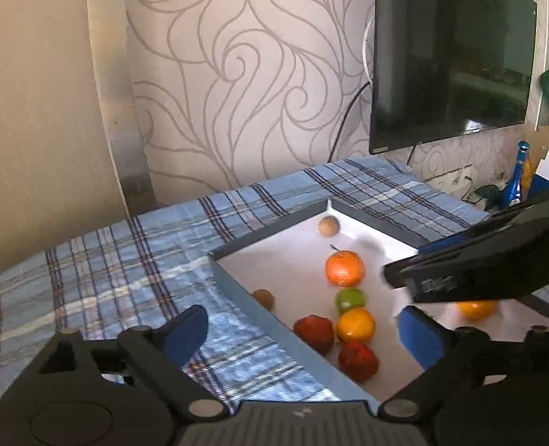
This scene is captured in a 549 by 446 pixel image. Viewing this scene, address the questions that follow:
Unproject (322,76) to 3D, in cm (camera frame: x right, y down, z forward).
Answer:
(9.3, -30.5, 63.1)

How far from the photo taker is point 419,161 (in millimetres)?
897

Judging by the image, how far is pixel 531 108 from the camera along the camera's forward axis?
1.194 m

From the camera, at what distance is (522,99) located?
0.957 metres

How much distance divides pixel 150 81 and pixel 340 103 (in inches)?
15.93

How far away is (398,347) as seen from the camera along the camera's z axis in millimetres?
247

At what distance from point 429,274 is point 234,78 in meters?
0.525

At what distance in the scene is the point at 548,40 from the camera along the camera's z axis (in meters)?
1.035

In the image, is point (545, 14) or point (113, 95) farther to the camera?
point (545, 14)

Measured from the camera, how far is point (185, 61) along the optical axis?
0.496 m

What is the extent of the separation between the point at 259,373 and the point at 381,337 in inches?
4.20

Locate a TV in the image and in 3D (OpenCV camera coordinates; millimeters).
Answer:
(451, 66), at (436, -401, 678)

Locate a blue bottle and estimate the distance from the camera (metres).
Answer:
(517,177), 1.011 metres

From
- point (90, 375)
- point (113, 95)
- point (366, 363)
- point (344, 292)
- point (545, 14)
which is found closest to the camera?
point (90, 375)

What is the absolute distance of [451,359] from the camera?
0.239ft

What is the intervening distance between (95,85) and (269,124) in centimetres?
33.9

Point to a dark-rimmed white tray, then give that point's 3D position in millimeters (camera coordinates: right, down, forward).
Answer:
[246, 298], at (-25, 64, 276)

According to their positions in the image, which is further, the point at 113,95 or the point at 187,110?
the point at 187,110

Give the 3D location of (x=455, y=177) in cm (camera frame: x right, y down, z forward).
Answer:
(63.3, -16.7, 103.3)

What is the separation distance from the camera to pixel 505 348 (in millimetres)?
72
